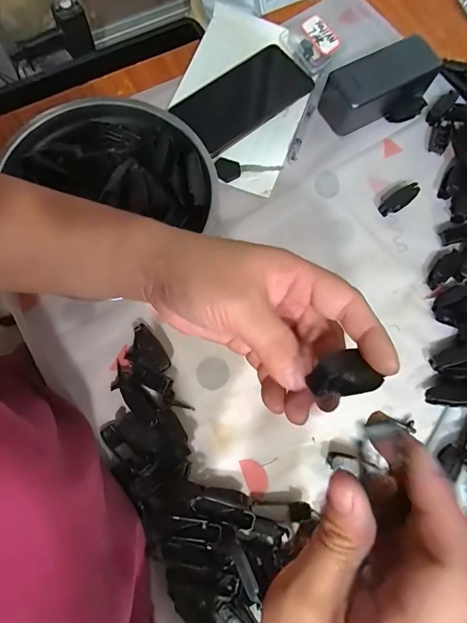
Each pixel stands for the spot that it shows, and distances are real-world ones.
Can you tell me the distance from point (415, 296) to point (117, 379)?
319mm

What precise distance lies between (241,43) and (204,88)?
0.070 metres

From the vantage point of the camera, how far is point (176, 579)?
0.317m

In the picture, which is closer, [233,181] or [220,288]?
[220,288]

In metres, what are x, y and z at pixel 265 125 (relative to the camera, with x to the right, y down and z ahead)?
(0.037, -0.214, 0.439)

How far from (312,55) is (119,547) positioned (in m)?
0.535

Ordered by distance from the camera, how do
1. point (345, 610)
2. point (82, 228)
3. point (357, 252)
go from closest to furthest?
point (345, 610)
point (82, 228)
point (357, 252)

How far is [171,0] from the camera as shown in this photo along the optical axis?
1078mm

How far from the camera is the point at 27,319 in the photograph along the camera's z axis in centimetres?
37.0

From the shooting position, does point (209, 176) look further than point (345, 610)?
Yes

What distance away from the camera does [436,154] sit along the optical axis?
17.56 inches

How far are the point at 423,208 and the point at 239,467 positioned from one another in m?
0.344

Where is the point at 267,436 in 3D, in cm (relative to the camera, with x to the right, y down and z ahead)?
(3.3, 12.0, 36.7)

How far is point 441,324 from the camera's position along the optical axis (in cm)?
39.9

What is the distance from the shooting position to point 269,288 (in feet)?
0.634

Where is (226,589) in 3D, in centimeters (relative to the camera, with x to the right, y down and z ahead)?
(-0.5, 22.9, 31.6)

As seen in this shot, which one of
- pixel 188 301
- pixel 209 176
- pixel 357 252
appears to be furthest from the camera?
pixel 357 252

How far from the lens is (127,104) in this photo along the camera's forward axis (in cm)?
38.0

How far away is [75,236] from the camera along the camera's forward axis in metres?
0.214

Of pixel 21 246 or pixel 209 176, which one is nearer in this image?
pixel 21 246

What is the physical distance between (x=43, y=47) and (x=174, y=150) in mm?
850

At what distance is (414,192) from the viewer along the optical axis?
0.420 m

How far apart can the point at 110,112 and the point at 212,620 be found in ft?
1.533
